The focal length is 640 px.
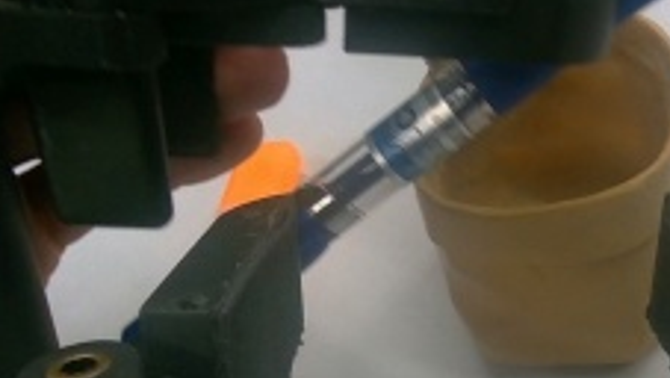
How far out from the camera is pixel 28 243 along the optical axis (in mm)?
107

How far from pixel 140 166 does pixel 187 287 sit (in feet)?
0.055

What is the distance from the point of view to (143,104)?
8.0 centimetres

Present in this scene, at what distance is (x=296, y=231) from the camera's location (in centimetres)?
11.2

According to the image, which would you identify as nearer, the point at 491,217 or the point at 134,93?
the point at 134,93

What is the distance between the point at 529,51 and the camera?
76mm

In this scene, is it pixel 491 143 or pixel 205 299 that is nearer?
pixel 205 299

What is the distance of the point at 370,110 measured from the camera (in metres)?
0.302

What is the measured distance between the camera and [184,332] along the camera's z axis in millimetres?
82

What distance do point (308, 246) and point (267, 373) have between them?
2.7cm

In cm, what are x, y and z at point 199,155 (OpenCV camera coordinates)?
(-2.3, -0.6, 11.6)

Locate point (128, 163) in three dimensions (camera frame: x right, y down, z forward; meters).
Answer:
(-0.025, -0.003, 0.083)

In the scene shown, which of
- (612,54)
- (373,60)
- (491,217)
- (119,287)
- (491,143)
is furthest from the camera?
(373,60)

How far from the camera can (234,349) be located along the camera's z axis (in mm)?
84

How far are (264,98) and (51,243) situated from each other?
0.043 meters

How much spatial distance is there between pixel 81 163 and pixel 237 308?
1.02 inches

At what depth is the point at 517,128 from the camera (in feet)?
0.619

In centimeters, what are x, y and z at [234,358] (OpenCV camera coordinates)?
(-1.3, 2.2, 8.4)

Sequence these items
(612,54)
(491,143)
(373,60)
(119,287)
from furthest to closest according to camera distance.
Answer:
(373,60) → (119,287) → (491,143) → (612,54)

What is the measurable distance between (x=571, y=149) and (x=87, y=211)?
14.7 centimetres

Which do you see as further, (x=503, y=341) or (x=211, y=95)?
(x=503, y=341)

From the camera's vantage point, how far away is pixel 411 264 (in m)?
0.230
